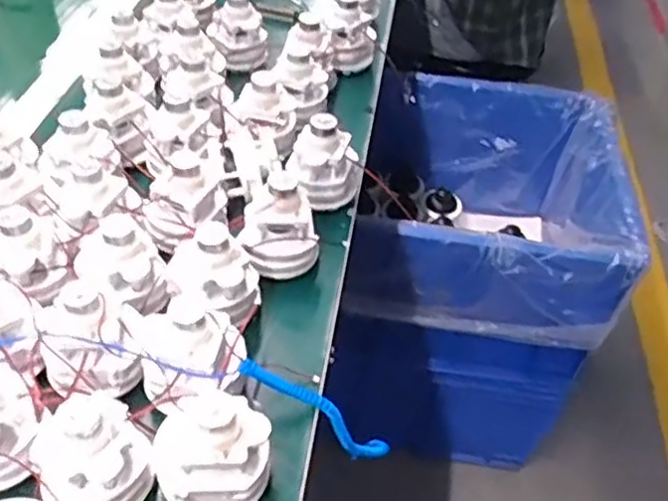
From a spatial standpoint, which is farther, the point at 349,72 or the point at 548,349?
the point at 548,349

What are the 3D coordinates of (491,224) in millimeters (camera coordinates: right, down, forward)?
(325, -54, 1416)

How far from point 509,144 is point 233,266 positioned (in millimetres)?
914

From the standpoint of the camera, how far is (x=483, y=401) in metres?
1.179

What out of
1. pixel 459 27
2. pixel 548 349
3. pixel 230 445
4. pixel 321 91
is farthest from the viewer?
pixel 459 27

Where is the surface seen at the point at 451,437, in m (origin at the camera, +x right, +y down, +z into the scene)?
(0.216, 0.345, 1.258)

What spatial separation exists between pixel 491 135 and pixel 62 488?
106.2 cm

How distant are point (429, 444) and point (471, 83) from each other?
662 mm

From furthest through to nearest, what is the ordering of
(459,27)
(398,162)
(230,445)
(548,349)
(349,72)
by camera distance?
(459,27) > (398,162) > (548,349) > (349,72) > (230,445)

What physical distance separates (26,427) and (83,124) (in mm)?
270

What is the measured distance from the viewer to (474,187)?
4.481 feet

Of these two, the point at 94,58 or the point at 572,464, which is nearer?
the point at 94,58

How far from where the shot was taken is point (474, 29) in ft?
4.877

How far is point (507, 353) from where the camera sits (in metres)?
1.071

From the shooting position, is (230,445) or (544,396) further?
(544,396)

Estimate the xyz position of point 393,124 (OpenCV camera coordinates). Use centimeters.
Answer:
(10.7, -22.8, 123.5)

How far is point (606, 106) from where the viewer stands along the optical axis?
1.198 m

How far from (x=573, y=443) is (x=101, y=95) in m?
1.159

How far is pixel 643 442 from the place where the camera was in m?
1.390

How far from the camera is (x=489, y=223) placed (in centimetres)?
141.6

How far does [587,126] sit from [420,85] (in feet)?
0.987

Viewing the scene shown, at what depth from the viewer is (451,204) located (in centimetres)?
128.5

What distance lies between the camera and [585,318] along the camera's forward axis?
97.2 cm
